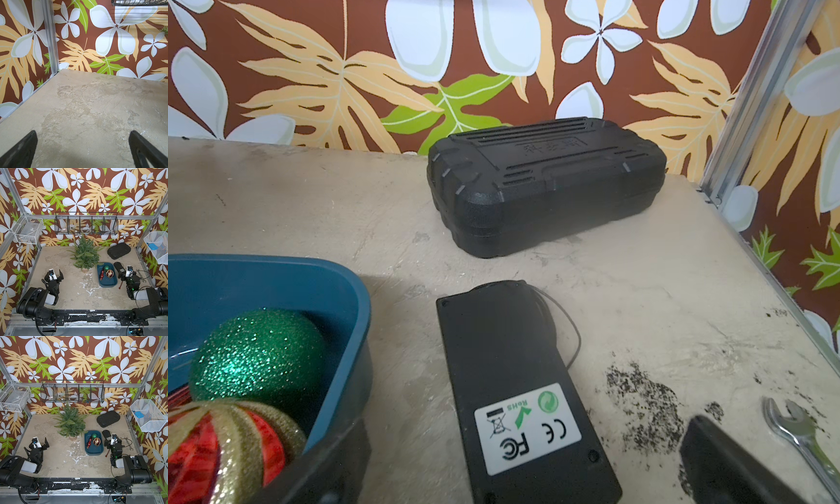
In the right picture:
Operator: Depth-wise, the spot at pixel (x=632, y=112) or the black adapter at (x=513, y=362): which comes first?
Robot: the black adapter at (x=513, y=362)
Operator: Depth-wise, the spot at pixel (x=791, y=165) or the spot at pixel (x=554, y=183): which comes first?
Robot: the spot at pixel (x=554, y=183)
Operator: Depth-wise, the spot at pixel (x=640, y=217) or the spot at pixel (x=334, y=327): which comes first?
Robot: the spot at pixel (x=334, y=327)
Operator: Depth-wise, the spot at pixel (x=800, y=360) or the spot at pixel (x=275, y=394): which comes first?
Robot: the spot at pixel (x=275, y=394)
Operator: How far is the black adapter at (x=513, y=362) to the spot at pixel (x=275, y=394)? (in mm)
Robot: 123mm
